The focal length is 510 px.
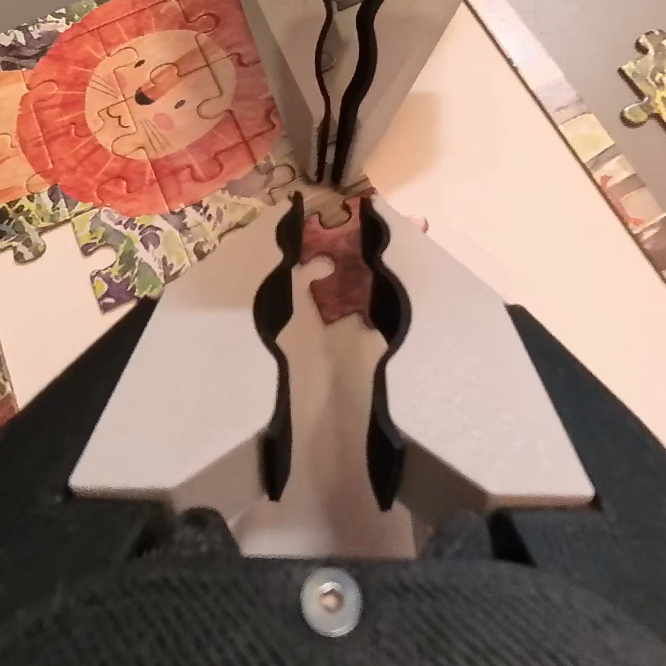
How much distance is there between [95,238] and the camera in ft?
0.544

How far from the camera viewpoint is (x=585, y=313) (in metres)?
0.154

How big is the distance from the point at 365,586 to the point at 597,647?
2.2 centimetres

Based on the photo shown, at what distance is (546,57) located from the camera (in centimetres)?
16.5

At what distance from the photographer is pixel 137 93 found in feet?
0.564

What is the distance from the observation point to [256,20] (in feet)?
0.403

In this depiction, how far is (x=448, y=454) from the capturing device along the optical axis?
72mm

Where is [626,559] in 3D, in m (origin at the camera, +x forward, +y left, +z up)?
(0.062, -0.033, -0.024)

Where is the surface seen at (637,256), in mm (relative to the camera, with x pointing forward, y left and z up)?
(156, -94, 25)

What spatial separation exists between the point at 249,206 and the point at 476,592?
13.5 cm

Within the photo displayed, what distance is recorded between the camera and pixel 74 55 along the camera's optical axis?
17.5 cm

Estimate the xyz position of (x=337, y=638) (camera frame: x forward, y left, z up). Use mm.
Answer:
(54, 0, -27)

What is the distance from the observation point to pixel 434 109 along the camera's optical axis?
165 millimetres

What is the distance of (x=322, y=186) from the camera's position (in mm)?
163

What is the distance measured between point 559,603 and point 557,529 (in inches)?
0.44
